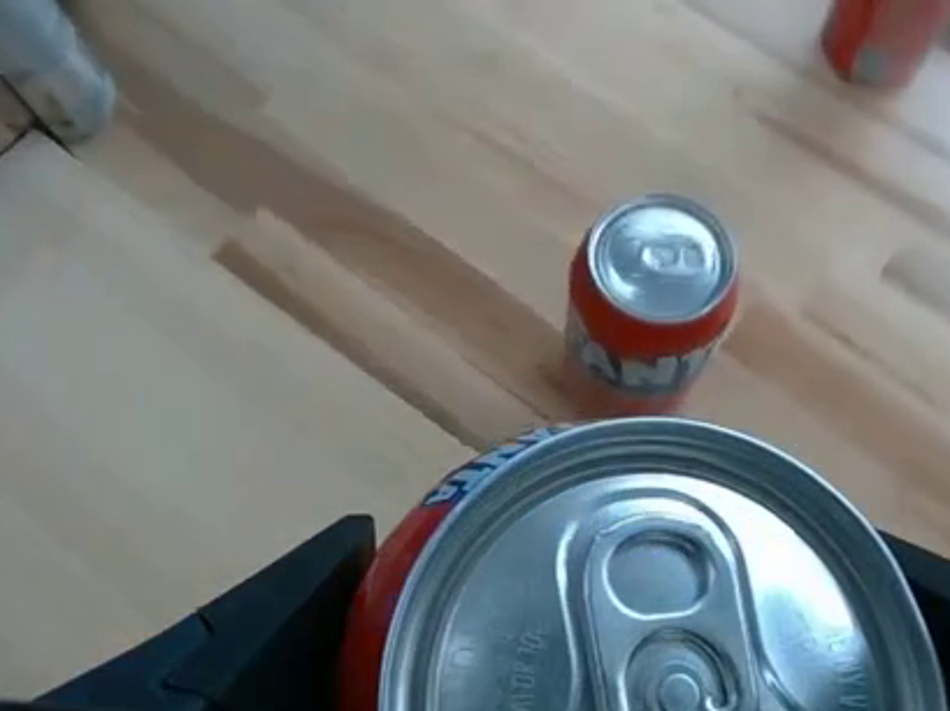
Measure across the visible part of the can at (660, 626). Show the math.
Physical size ≈ 5.7 cm
Endpoints: (349, 626), (923, 626)
Size in the image = 923 − 349 = 574 px
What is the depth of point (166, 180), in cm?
42.9
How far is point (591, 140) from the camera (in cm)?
43.9
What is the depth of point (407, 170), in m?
0.431
